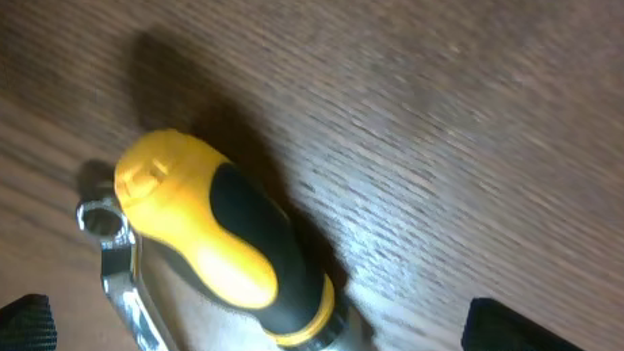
How much do the fingers need to go left or right to get in line with the yellow-black screwdriver near [195, 206]? 14mm to the left
How far ahead along the tool axis is the yellow-black screwdriver near [195, 206] from the TCP? about 11mm
